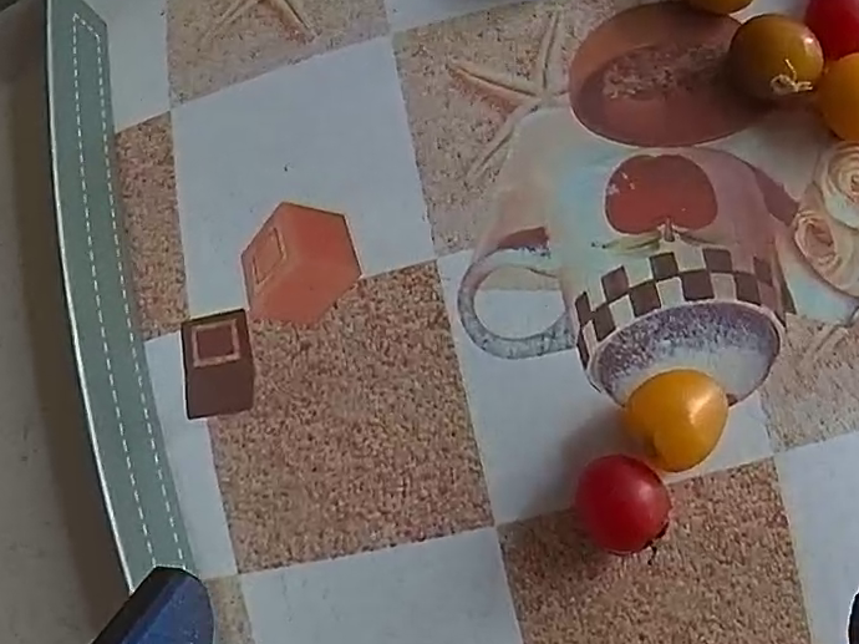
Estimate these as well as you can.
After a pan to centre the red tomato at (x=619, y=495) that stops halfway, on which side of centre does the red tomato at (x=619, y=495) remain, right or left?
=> Right
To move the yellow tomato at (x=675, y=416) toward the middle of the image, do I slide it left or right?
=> Left
